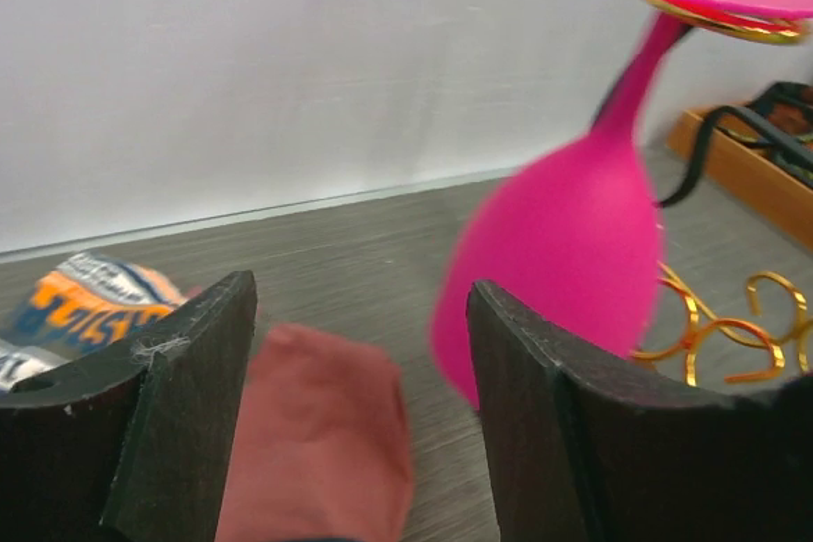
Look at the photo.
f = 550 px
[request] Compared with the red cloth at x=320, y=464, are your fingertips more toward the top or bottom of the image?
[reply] top
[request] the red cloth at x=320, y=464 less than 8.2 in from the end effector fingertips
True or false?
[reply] true
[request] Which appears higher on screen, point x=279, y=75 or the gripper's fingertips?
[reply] point x=279, y=75
